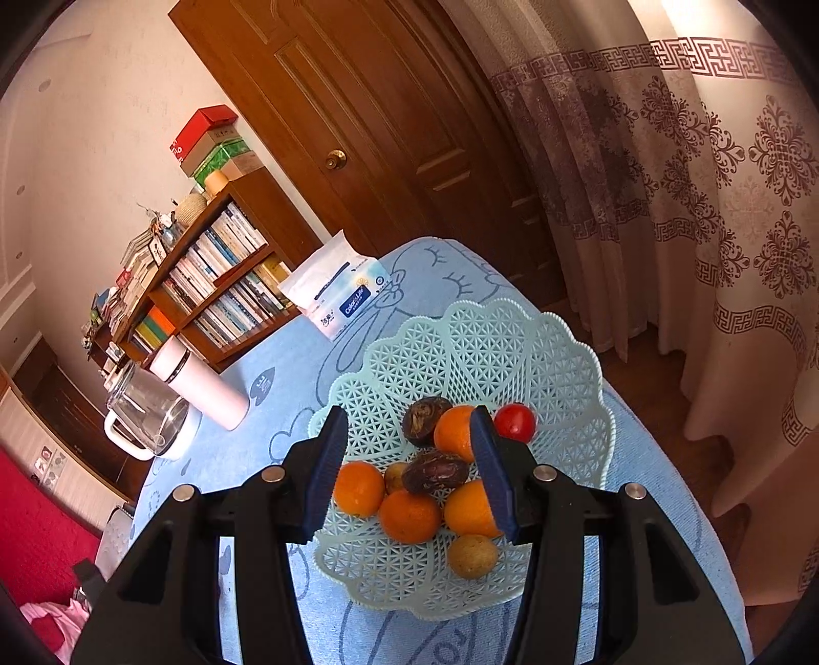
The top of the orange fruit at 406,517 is 4 cm above the tabletop.
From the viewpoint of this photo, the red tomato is 18 cm away.
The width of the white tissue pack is 12 cm.
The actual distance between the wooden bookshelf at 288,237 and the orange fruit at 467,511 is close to 108 cm.
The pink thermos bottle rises 15 cm from the tabletop.
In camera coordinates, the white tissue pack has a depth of 43 cm.
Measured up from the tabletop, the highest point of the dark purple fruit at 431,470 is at 5 cm.
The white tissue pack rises 8 cm from the tabletop.
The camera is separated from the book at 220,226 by 99 cm.
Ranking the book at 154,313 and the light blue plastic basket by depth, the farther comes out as the book.
